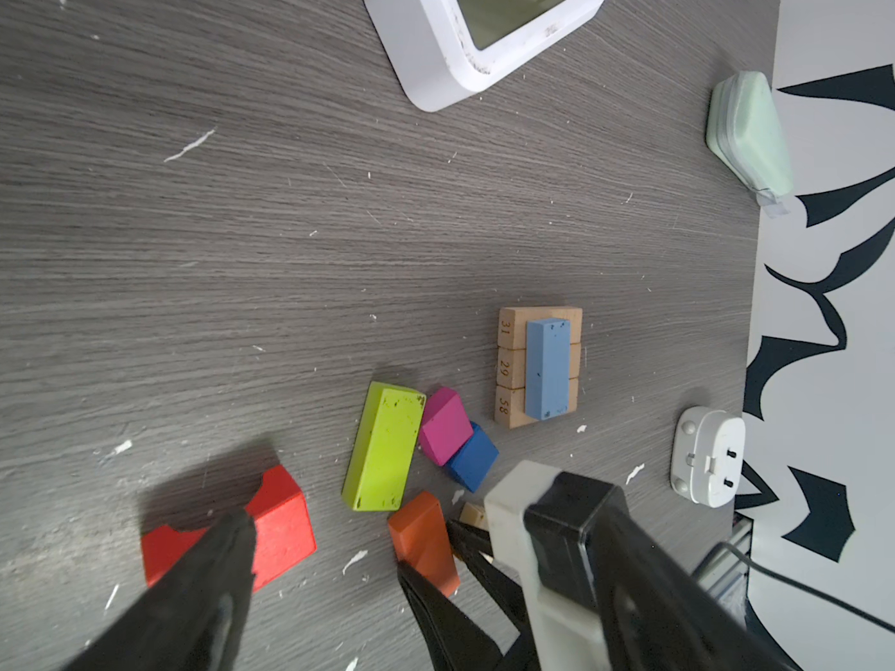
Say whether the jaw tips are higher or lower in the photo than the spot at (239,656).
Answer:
higher
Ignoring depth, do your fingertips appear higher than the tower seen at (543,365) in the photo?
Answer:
no
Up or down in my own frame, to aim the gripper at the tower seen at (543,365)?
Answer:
down
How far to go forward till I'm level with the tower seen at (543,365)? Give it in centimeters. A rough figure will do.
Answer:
16 cm
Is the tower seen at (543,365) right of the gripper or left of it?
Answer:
right
